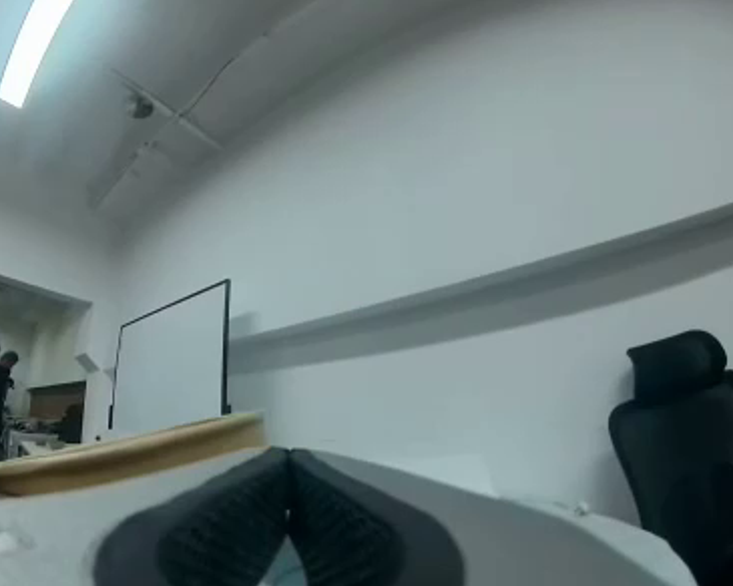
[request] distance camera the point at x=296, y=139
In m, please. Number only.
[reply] 1.62
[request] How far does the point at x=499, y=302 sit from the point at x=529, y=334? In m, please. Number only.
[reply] 0.15
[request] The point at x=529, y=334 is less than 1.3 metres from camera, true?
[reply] Yes.
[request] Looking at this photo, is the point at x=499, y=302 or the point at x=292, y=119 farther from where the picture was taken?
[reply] point at x=292, y=119
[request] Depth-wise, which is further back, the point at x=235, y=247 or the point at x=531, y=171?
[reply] point at x=235, y=247
